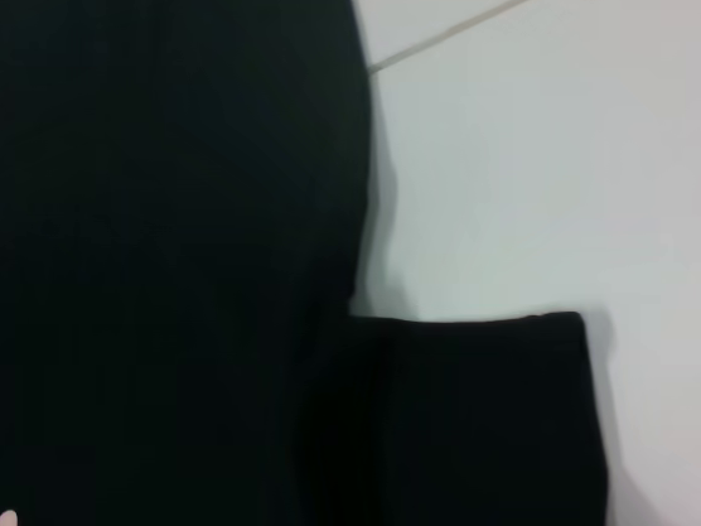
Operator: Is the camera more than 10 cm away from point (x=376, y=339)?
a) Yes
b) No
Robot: a)
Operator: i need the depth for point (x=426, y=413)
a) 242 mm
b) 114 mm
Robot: a)
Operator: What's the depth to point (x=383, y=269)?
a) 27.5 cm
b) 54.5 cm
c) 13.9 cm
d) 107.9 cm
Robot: a)
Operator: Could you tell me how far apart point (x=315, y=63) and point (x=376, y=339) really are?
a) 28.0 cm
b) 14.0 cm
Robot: b)
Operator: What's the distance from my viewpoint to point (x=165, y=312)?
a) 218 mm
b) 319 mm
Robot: b)
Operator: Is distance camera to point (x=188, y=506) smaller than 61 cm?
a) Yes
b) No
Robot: a)
